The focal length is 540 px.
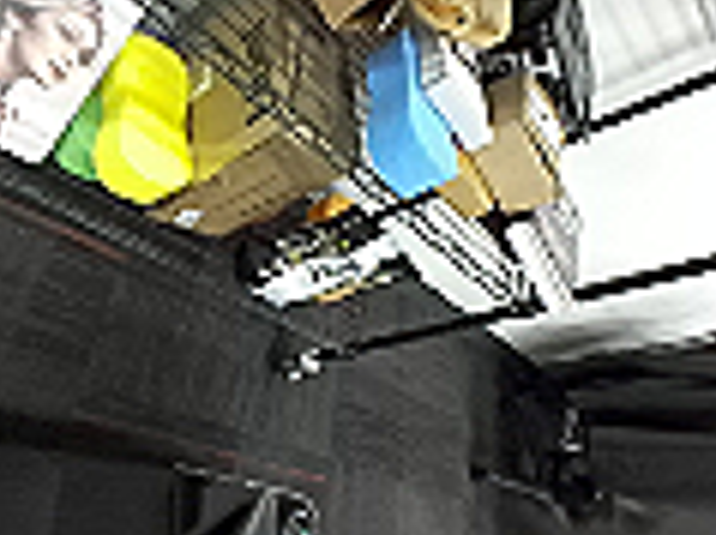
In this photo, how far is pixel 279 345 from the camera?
49.70 inches

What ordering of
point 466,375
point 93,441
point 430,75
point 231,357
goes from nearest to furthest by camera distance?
1. point 430,75
2. point 93,441
3. point 231,357
4. point 466,375

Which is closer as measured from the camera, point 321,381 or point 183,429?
point 183,429

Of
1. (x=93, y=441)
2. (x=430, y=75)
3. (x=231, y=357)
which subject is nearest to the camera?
(x=430, y=75)

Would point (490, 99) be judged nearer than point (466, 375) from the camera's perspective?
Yes

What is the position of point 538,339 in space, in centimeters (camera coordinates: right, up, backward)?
(67.0, -27.0, -201.8)

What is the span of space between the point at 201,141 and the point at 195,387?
1.751 ft

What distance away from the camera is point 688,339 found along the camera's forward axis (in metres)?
1.837

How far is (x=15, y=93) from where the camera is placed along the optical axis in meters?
0.648

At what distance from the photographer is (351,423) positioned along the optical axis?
55.19 inches

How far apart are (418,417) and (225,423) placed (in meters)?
0.724

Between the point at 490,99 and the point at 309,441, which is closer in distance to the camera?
the point at 490,99

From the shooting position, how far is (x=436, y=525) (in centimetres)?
156.0

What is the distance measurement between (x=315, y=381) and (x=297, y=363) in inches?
6.01

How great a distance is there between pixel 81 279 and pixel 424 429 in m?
1.102

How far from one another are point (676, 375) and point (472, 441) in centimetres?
67.3

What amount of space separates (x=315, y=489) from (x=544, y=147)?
911 millimetres

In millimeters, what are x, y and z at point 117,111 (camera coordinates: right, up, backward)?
(-314, 204, -699)

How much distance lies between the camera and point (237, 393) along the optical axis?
114.5 centimetres

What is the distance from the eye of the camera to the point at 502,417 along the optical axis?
6.910ft

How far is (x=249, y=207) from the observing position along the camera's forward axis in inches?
32.51

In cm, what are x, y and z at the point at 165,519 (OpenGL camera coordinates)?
(-25.7, -33.8, -70.0)

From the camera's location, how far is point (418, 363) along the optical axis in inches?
68.19
